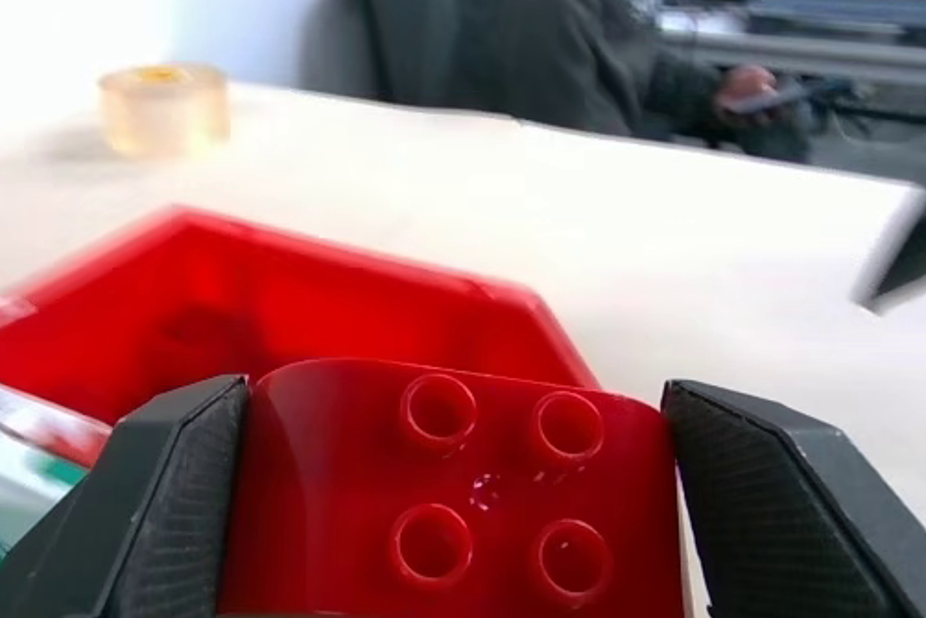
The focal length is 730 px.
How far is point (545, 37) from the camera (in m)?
0.88
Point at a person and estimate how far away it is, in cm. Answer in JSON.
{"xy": [593, 26], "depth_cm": 89.4}
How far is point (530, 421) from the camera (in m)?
0.09
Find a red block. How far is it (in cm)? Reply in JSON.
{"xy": [462, 504], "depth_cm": 8.5}
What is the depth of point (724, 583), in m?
0.08
